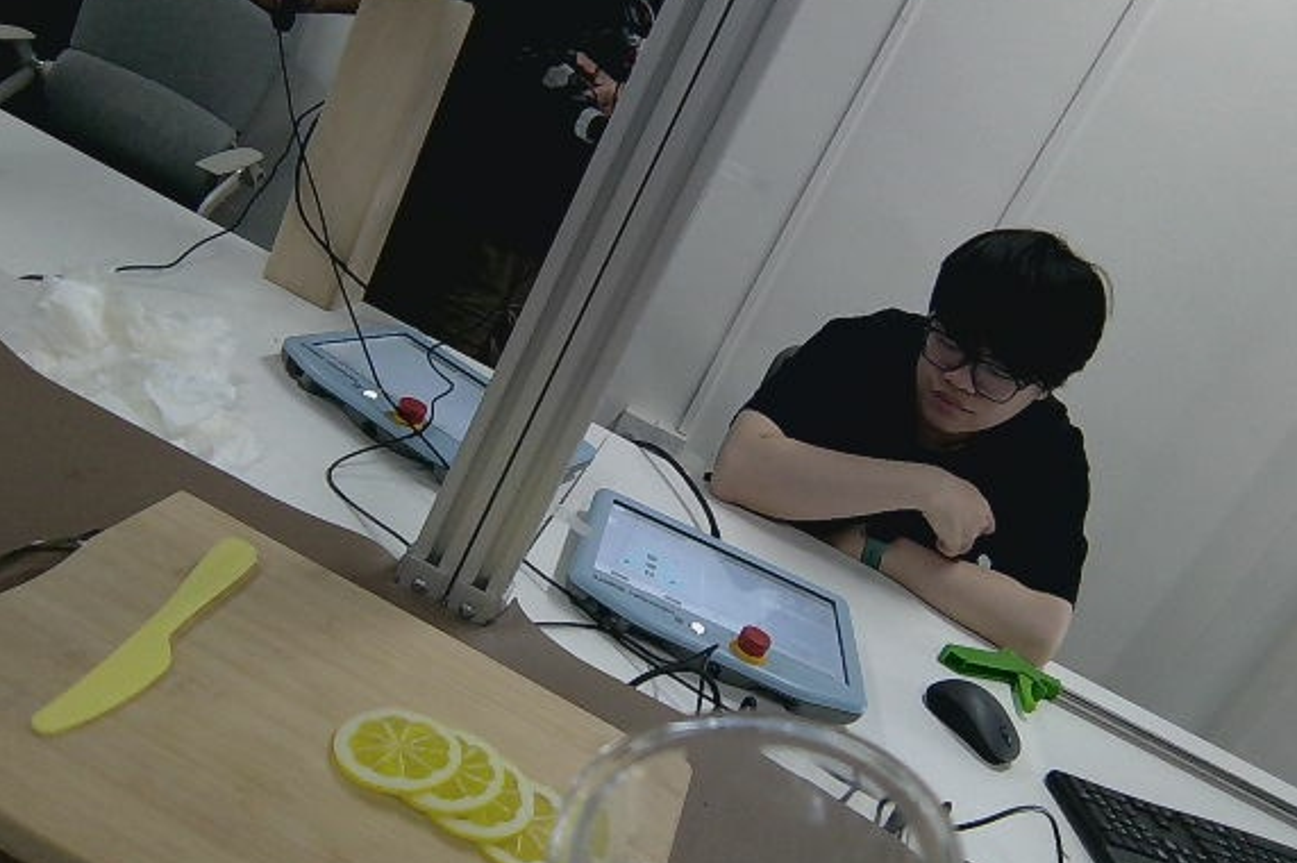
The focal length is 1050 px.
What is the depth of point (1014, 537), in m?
1.339
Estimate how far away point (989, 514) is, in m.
1.286
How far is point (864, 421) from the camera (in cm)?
133.6
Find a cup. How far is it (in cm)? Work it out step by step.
Location: (737, 848)
Opposite edges: (550, 849), (957, 849)
Apparent size = 957 - 550 = 407 px
Actual size: about 6.7 cm
Distance from the camera = focal length * actual size / apparent size = 1050 * 6.7 / 407 = 17.3 cm
